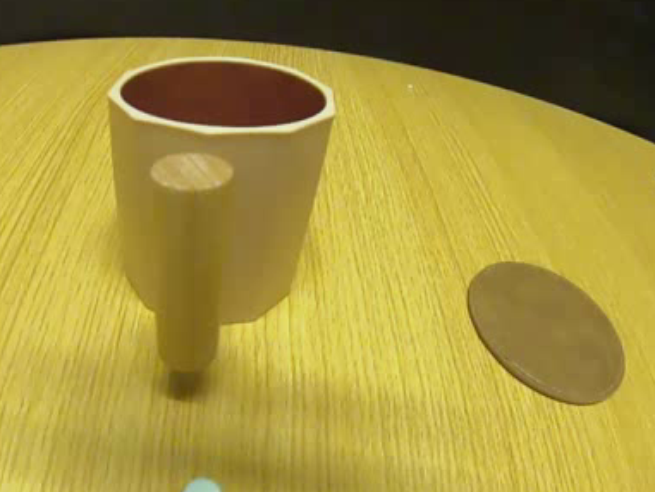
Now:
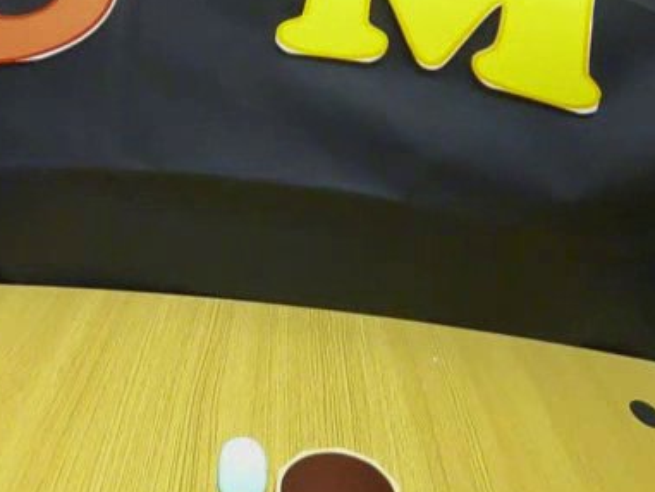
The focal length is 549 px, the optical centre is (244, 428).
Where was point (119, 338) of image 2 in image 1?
[14, 83]
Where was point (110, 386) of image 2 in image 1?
out of view
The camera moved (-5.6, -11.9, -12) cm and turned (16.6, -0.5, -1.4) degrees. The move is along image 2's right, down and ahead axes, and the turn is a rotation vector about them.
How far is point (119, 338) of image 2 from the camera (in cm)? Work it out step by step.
In image 1: (14, 83)
Lens distortion: too large to triangulate
Estimated depth ≈ 55.7 cm
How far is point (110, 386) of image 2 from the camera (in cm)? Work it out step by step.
In image 1: out of view, so can't triangulate
Estimated depth ≈ 49.8 cm
